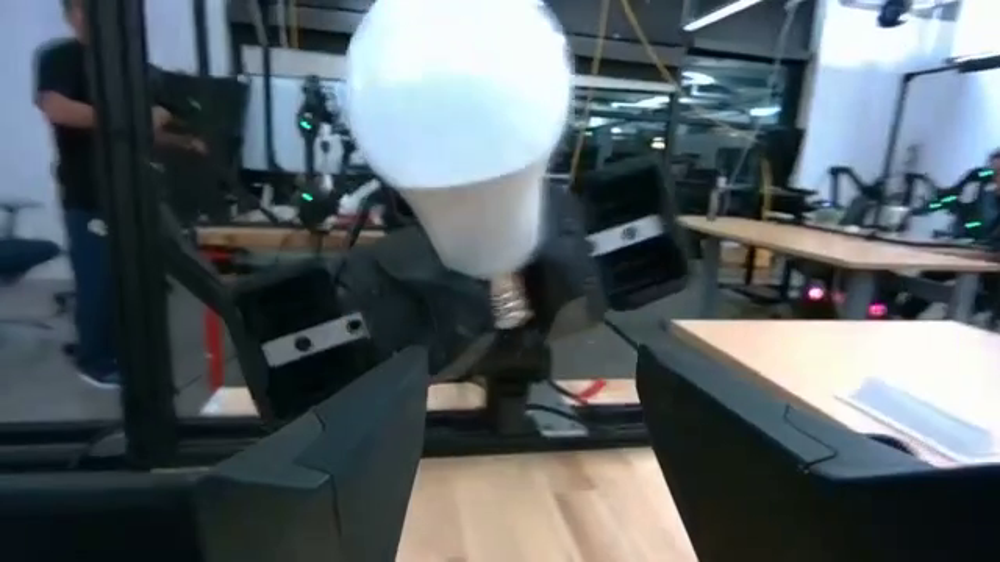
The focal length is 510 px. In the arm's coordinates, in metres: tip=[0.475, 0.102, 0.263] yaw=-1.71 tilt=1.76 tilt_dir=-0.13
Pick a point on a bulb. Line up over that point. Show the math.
Bulb: pixel (460, 92)
Where the gripper would land: below the picture
Offset right in the picture ~ -0.023 m
Offset up in the picture ~ 0.019 m
Picture right, in the arm's axes = (cos(yaw), sin(yaw)) = (cos(-1.71), sin(-1.71)) = (-0.139, -0.990)
Picture up, in the arm's axes = (-sin(yaw), cos(yaw)) = (0.990, -0.139)
Move = offset right * picture right + offset up * picture up = -0.023 * (-0.139, -0.990) + 0.019 * (0.990, -0.139) = (0.022, 0.020) m
New position = tip + move = (0.475, 0.102) + (0.022, 0.020) = (0.497, 0.122) m
Length of the move = sqrt(0.022**2 + 0.020**2) = 0.030 m
Lined up before moving (within 0.02 m)? 0.030 >= 0.02, so no
